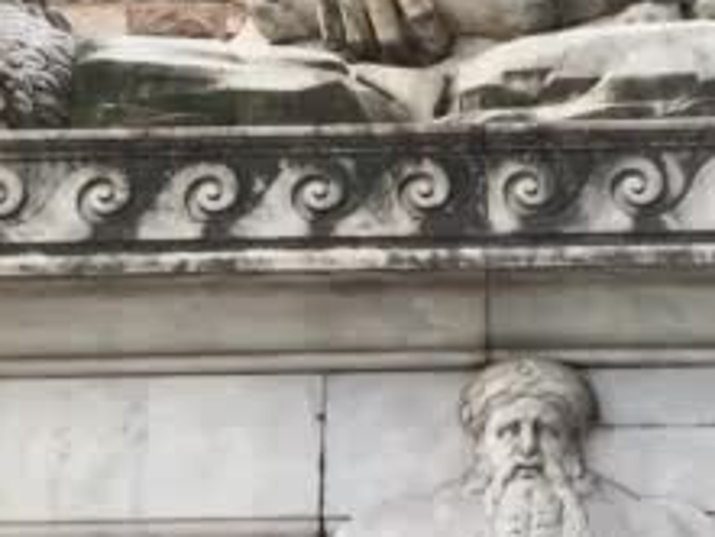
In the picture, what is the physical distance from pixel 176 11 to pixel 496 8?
5222 millimetres

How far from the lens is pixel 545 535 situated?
7.58 ft

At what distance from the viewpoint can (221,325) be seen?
2.54m

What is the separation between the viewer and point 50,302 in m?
2.53

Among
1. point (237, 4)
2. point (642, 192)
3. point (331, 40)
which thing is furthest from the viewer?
point (237, 4)

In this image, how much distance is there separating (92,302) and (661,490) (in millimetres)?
899

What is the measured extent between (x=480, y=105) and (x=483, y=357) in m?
0.47

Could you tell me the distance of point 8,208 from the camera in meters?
2.53

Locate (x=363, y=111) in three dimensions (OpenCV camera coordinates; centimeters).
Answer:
(1, -27, 277)

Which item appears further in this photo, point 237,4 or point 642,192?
point 237,4

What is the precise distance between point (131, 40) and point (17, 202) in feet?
1.57

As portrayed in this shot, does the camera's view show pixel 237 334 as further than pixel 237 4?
No

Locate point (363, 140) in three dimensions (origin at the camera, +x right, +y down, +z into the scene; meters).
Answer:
(0.01, -0.20, 2.53)

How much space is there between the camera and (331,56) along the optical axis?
9.46 ft

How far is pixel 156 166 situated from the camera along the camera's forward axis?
100 inches

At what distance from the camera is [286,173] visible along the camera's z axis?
2529mm

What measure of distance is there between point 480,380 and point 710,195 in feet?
1.46

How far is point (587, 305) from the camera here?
2.50m

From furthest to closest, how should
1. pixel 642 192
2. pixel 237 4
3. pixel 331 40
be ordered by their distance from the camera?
pixel 237 4 → pixel 331 40 → pixel 642 192

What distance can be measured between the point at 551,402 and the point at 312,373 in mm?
384

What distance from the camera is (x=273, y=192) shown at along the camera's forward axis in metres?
2.52

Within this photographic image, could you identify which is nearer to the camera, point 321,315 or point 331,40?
point 321,315

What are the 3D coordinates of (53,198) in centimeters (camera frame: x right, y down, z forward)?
(-46, -11, 254)
